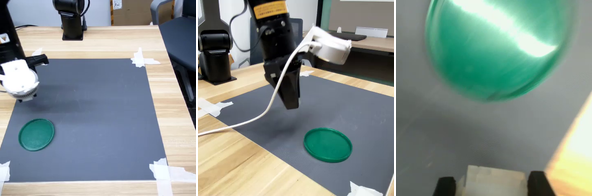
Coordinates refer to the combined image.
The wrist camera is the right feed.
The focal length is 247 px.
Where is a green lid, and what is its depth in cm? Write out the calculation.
Location: (497, 49)
Edges: (429, 50), (563, 50)
Span in pixels = 563 - 429 = 134 px
True span: about 9.2 cm
Depth = focal length * true span / span in pixels = 247 * 9.2 / 134 = 17.0 cm
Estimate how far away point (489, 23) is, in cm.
16.5
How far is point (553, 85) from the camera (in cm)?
18.1
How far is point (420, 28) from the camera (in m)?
0.165
